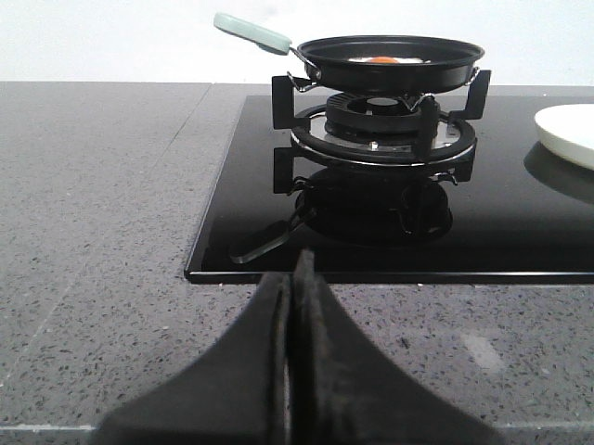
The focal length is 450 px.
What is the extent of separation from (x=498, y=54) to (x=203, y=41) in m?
0.447

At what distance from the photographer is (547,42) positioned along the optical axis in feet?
2.271

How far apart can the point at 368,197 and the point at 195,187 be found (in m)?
0.134

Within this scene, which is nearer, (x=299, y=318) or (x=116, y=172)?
(x=299, y=318)

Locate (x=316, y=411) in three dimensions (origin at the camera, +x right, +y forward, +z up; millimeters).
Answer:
(3, 67, -31)

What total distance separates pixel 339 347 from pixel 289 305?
0.030 metres

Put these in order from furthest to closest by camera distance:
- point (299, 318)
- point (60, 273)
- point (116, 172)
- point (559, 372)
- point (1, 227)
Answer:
point (116, 172)
point (1, 227)
point (60, 273)
point (559, 372)
point (299, 318)

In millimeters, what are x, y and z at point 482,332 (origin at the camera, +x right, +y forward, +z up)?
(86, 213, -61)

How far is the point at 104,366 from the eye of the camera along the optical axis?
0.631ft

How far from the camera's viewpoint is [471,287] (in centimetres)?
24.3

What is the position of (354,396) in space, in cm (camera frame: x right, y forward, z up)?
(0.8, 6.5, -2.8)

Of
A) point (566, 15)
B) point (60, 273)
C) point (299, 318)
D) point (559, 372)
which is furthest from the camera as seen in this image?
point (566, 15)

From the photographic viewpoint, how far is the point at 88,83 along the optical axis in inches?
27.22

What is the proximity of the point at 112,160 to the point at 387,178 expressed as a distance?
0.789 feet

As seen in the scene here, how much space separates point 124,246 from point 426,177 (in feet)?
0.759

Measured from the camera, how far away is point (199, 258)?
0.852 ft

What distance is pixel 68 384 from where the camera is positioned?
184mm

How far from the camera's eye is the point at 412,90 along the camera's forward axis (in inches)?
14.08

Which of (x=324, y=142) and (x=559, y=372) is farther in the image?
(x=324, y=142)

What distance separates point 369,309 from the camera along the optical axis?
22.6 cm

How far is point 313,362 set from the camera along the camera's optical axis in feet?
0.265

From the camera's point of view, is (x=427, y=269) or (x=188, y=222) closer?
(x=427, y=269)
